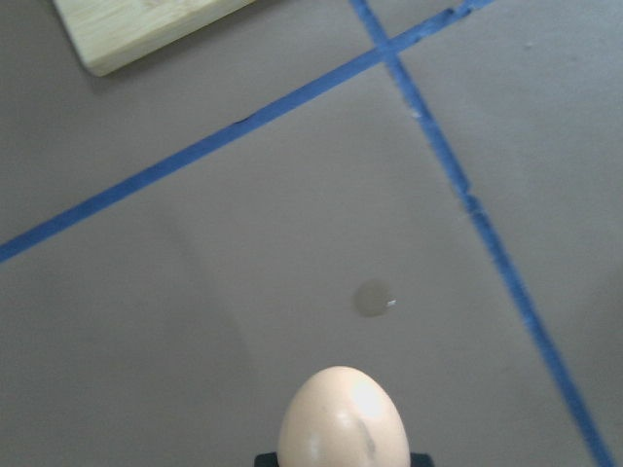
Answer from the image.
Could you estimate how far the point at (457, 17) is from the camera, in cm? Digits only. 28.8
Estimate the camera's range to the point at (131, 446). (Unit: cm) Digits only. 26.3
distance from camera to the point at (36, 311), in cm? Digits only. 26.9
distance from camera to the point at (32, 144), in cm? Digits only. 27.9
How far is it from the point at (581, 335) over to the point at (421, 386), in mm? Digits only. 102
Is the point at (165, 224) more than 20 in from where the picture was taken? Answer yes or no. no
